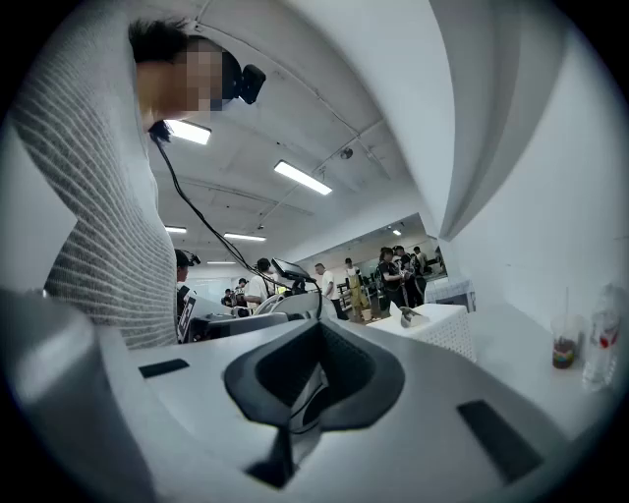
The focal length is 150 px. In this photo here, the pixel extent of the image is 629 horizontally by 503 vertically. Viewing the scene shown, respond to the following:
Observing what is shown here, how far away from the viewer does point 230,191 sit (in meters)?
2.898

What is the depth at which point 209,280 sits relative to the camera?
5122 millimetres

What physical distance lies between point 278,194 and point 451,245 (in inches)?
148.34

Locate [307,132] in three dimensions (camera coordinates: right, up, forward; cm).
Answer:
(-13.9, 173.5, 189.9)

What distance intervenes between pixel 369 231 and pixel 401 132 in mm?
2494

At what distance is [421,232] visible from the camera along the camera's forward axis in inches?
224.67

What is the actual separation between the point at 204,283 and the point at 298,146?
19.446 feet

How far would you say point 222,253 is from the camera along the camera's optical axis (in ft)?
17.931

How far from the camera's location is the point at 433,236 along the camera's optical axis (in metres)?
2.437

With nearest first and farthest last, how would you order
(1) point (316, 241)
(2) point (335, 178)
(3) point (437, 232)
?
(3) point (437, 232)
(2) point (335, 178)
(1) point (316, 241)

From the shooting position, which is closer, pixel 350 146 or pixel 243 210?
pixel 350 146

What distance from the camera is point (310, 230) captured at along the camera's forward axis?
4.723 m

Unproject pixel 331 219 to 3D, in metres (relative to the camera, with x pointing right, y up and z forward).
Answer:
(0.438, 0.802, 4.181)

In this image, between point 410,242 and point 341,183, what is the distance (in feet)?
14.823

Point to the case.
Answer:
(413, 314)

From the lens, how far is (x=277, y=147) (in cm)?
219.6

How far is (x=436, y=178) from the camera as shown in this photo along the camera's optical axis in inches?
31.71

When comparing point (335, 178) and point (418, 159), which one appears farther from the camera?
point (335, 178)
